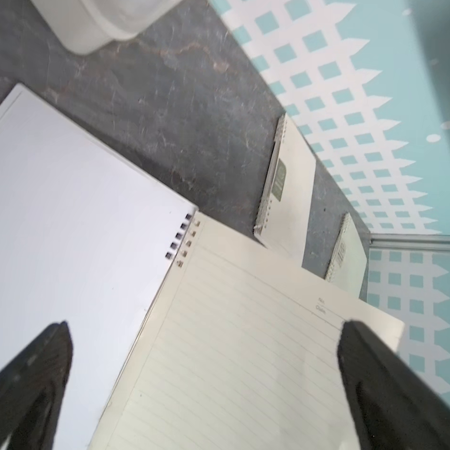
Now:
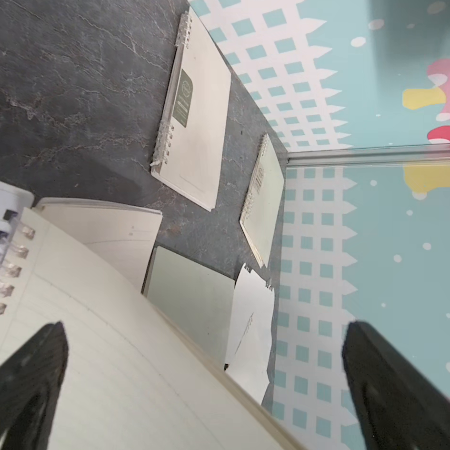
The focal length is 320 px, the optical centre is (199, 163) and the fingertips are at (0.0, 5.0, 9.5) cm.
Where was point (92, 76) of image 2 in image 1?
[222, 163]
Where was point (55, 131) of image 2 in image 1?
[201, 198]
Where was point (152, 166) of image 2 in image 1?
[254, 229]
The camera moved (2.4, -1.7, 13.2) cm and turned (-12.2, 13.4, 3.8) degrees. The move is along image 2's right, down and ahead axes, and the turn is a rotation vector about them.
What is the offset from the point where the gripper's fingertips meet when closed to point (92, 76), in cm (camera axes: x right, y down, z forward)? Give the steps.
Match in image 1: (222, 163)
Lens distortion: small
Without the rotation = (222, 163) rotated by (12.2, -13.4, -3.8) degrees = (144, 94)
Shift in x = 144 - 92 = 52 px
Pixels from centre = 144 - 199 = -55 px
Depth = (focal length * move right - pixels from centre * move ahead) / shift = (320 * 2.4 - (-55) * 13.2) / 52 = (768 - (-726)) / 52 = 1494 / 52 = 28.7 cm
Right of the camera ≈ -9.6 cm
Down from the camera ≈ -7.3 cm
Offset = (right, down, depth) - fingertips = (-9.6, -7.3, 28.7) - (0.0, 5.0, 9.5) = (-9.6, -12.3, 19.2) cm
Between the fingers? no
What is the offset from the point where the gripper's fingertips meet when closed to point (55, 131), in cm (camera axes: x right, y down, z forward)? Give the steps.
Match in image 1: (201, 198)
Lens distortion: small
Without the rotation = (201, 198) rotated by (12.2, -13.4, -3.8) degrees = (125, 132)
Shift in x = 125 - 55 = 70 px
Pixels from centre = 125 - 199 = -74 px
Depth = (focal length * move right - pixels from centre * move ahead) / shift = (320 * 2.4 - (-74) * 13.2) / 70 = (768 - (-976.8)) / 70 = 1744.8 / 70 = 24.9 cm
Right of the camera = (x - centre x) * depth / focal length = (55 - 199) * 24.9 / 320 = -11.2 cm
Down from the camera = (y - centre y) * depth / focal length = (131 - 163) * 24.9 / 320 = -2.5 cm
Offset = (right, down, depth) - fingertips = (-11.2, -2.5, 24.9) - (0.0, 5.0, 9.5) = (-11.2, -7.5, 15.4) cm
Between the fingers? no
